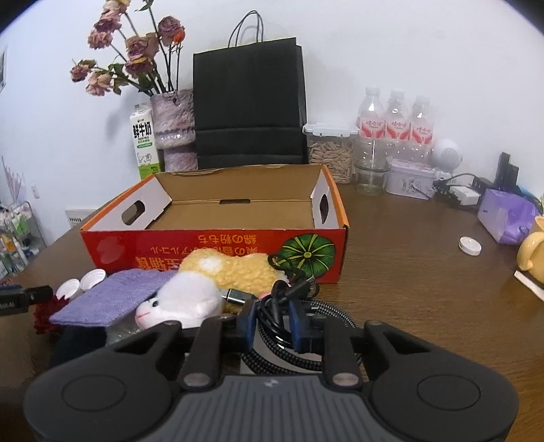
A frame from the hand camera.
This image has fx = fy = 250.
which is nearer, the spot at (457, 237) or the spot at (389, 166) the spot at (457, 237)
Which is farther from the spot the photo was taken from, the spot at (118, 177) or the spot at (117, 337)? the spot at (118, 177)
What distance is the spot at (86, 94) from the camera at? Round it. about 0.64 metres
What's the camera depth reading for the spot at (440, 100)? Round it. about 0.44 metres
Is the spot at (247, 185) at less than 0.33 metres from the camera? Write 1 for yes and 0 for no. 0
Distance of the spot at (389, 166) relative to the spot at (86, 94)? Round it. about 1.06 metres
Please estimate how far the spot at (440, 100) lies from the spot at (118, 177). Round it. about 1.07 metres
